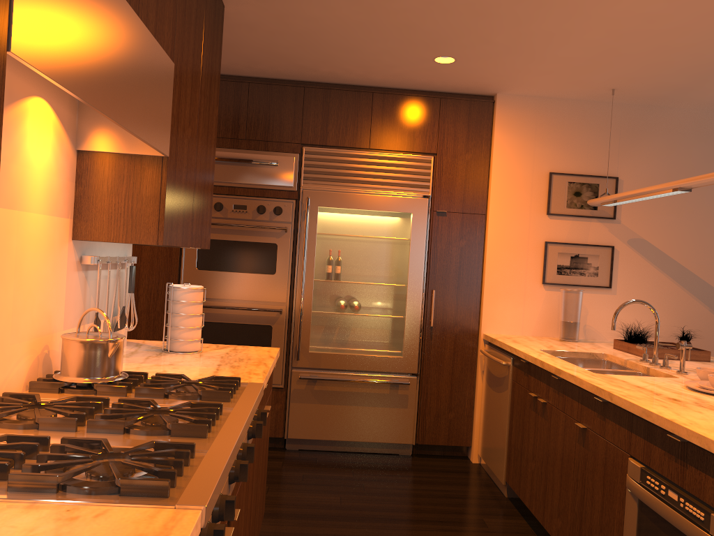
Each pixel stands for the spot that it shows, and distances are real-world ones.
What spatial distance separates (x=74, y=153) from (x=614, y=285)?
3641mm

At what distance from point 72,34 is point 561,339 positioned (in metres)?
3.62

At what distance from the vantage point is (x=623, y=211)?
4.37 metres

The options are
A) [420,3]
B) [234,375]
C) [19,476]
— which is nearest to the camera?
[19,476]

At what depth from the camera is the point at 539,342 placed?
3993 millimetres

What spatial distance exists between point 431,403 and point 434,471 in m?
0.47

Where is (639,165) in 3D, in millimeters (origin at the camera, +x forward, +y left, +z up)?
(4376, -2001, 728)

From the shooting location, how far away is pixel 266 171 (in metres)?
4.26

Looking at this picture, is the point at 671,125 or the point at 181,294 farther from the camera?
the point at 671,125

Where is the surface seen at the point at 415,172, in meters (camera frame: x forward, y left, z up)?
(4.33, -0.41, 0.67)

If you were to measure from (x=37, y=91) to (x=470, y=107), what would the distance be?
10.3 ft

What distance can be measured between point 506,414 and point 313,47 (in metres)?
2.47

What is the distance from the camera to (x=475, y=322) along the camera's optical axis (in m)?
4.37

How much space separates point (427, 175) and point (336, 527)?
2384 millimetres

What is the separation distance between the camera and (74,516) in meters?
1.02

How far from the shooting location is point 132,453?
1251mm

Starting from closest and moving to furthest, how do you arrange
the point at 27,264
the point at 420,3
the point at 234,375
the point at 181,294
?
the point at 27,264
the point at 234,375
the point at 181,294
the point at 420,3

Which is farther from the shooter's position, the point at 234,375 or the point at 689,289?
the point at 689,289

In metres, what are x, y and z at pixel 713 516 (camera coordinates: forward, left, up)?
(1.77, -1.02, -0.71)

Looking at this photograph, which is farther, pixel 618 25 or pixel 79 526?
pixel 618 25

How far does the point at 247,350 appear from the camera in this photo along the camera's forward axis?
287 cm

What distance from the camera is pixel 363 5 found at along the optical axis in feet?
9.75

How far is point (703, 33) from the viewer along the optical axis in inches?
120
